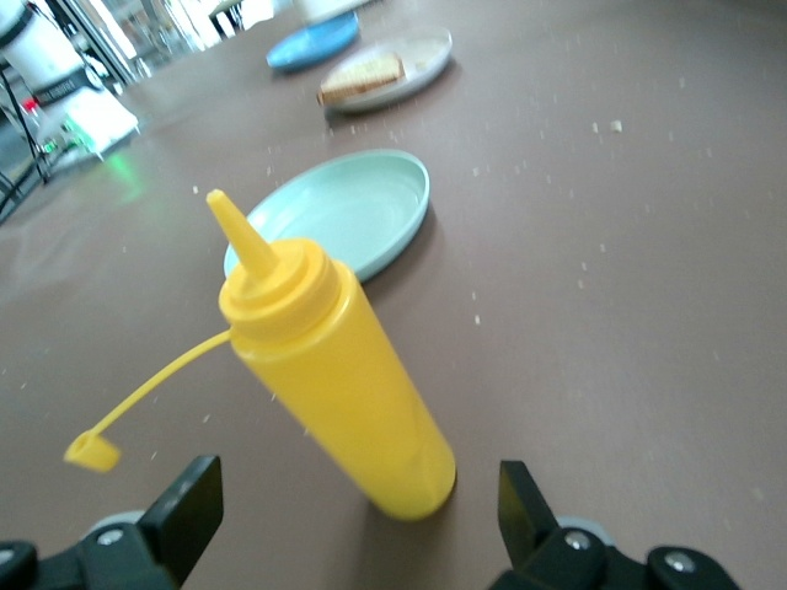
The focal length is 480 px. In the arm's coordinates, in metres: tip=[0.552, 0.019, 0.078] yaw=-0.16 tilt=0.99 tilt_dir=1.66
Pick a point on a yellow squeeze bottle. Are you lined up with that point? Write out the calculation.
Yellow squeeze bottle: at (308, 332)
Spot straight below the gripper: (439, 554)
Gap right in the picture ≈ 0.003 m
Gap up in the picture ≈ 0.019 m
Picture right, in the arm's axes = (cos(yaw), sin(yaw)) = (cos(-0.16), sin(-0.16)) = (0.987, -0.159)
Picture up, in the arm's axes = (-sin(yaw), cos(yaw)) = (0.159, 0.987)
Move = gap right × picture right + gap up × picture up = 0.003 × (0.987, -0.159) + 0.019 × (0.159, 0.987) = (0.006, 0.018) m
Target = tip + move = (0.552, 0.019) + (0.006, 0.018) = (0.558, 0.037) m
Length of the move = √(0.006² + 0.018²) = 0.019 m
Lined up (within 0.02 m)? 0.019 < 0.02, so yes
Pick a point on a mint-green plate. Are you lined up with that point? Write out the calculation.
Mint-green plate: at (359, 203)
Spot straight below the gripper: (439, 554)
Gap right in the picture ≈ -0.050 m
Gap up in the picture ≈ 0.318 m
Picture right, in the arm's axes = (cos(yaw), sin(yaw)) = (cos(-0.16), sin(-0.16)) = (0.987, -0.159)
Picture up, in the arm's axes = (-sin(yaw), cos(yaw)) = (0.159, 0.987)
Move = gap right × picture right + gap up × picture up = -0.050 × (0.987, -0.159) + 0.318 × (0.159, 0.987) = (0.001, 0.322) m
Target = tip + move = (0.552, 0.019) + (0.001, 0.322) = (0.553, 0.341) m
Length of the move = √(0.001² + 0.322²) = 0.322 m
Lined up (within 0.02 m)? 0.322 ≥ 0.02, so no
